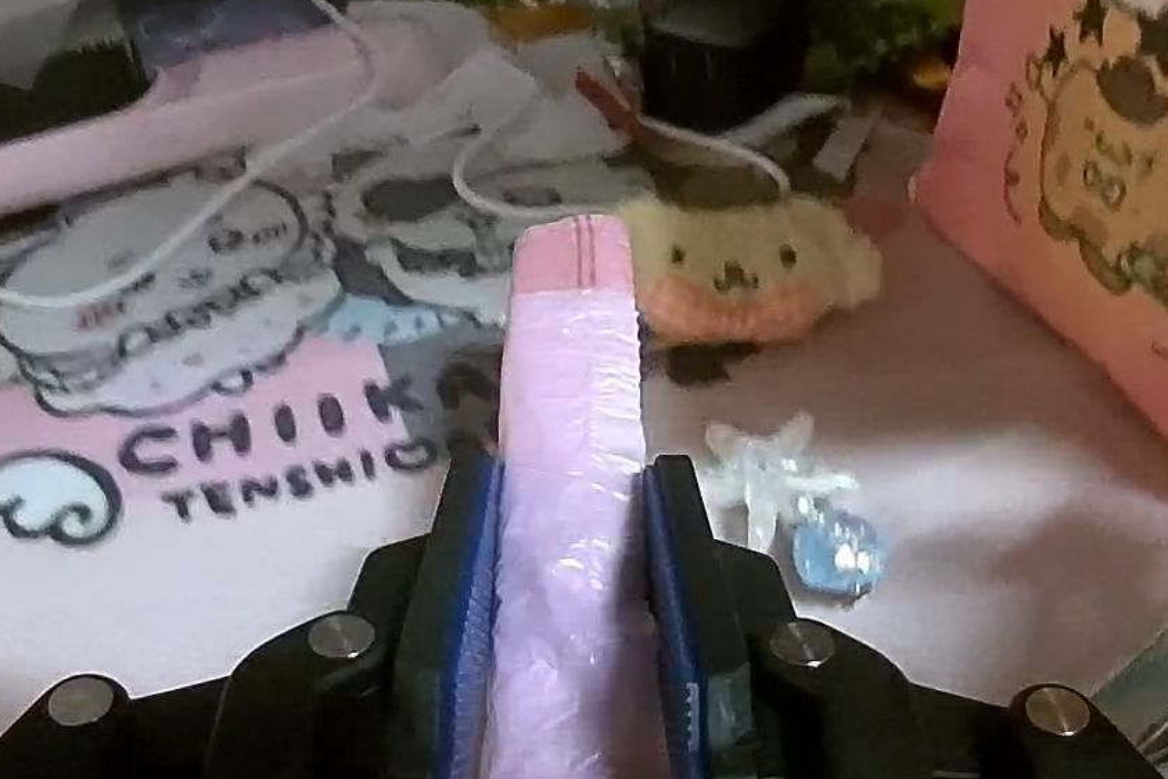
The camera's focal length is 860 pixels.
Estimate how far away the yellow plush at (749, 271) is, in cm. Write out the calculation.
True span ≈ 3.2 cm
Edge pixels: (748, 206), (751, 341)
Span in pixels = √((751 - 748)² + (341 - 206)²) = 135 px
Distance = focal length × true span / span in pixels = 860 × 3.2 / 135 = 20.4 cm
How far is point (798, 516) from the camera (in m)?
0.16
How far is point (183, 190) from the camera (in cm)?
25.6
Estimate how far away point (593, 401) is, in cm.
13.7
